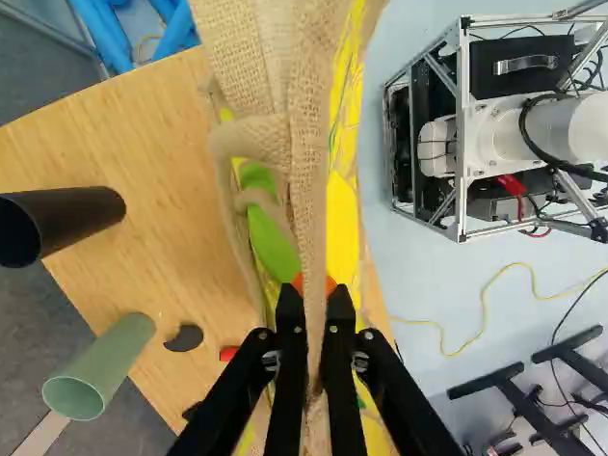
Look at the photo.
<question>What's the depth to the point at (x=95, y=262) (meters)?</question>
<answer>0.446 m.</answer>
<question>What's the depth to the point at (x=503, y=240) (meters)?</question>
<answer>1.287 m.</answer>
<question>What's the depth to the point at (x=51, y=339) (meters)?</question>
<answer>0.436 m.</answer>
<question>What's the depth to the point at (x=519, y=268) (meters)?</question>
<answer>1.350 m.</answer>
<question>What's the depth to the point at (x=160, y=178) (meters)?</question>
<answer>0.413 m.</answer>
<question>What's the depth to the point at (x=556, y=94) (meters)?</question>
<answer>0.530 m.</answer>
